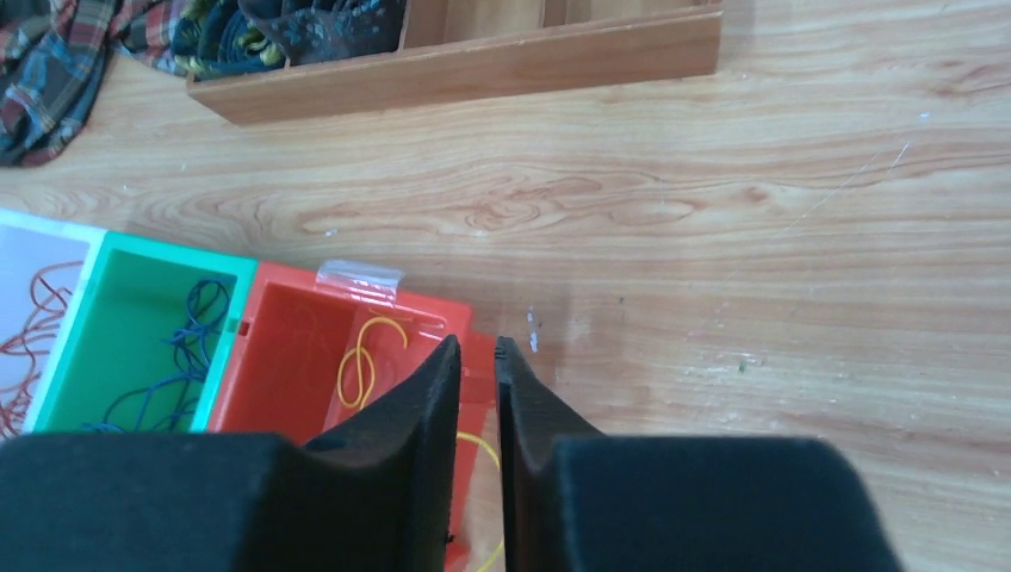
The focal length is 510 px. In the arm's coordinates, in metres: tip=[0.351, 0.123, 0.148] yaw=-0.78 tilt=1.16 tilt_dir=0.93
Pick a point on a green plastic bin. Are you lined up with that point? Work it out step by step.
Green plastic bin: pixel (149, 271)
Going straight down, the gripper lands at: (570, 385)
Error right in the image ≈ -0.247 m
Error up in the image ≈ 0.071 m
Image right, in the arm's axes = (cos(yaw), sin(yaw)) = (cos(-0.78), sin(-0.78)) = (0.711, -0.703)
Image up, in the arm's axes = (-sin(yaw), cos(yaw)) = (0.703, 0.711)
Move = error right · image right + error up · image up = -0.247 · (0.711, -0.703) + 0.071 · (0.703, 0.711) = (-0.126, 0.224) m
New position = tip + move = (0.351, 0.123) + (-0.126, 0.224) = (0.225, 0.347) m
Length of the move = √((-0.126)² + 0.224²) = 0.257 m
Lined up (within 0.02 m)? 0.257 ≥ 0.02, so no
